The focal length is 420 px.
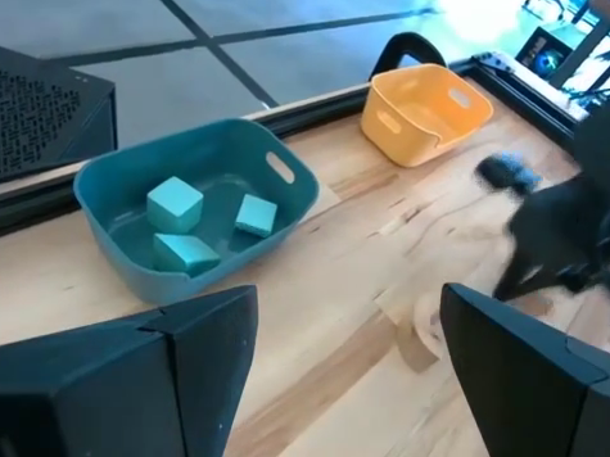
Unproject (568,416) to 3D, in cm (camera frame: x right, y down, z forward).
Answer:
(3.9, 2.8, 6.0)

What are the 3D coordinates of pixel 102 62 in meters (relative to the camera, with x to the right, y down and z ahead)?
(-0.849, -0.696, 1.747)

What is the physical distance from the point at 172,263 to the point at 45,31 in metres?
1.989

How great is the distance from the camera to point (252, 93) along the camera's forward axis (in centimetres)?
191.9

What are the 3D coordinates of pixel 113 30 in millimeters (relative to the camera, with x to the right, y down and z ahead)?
(-873, -905, 1903)

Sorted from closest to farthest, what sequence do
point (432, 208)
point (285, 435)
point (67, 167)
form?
point (285, 435) → point (67, 167) → point (432, 208)

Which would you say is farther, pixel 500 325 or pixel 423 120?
pixel 423 120

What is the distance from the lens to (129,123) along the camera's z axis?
1570 mm

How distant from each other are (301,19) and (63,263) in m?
2.592

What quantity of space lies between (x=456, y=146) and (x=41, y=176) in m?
0.456

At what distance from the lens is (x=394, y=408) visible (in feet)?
0.956

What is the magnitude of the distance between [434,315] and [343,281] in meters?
0.084

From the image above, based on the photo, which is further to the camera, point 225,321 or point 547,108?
point 547,108

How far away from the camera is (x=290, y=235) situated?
0.362 meters

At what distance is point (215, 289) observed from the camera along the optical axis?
307 mm

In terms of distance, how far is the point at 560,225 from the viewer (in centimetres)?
26.1

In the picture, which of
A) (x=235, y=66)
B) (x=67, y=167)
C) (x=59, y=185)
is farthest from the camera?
(x=235, y=66)

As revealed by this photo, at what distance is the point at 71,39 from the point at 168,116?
0.598 m

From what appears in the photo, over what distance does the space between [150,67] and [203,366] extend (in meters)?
2.004

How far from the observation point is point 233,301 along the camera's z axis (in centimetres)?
8.9

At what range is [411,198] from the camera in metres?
0.443

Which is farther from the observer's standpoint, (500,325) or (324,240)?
(324,240)

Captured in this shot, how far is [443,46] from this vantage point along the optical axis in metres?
2.917
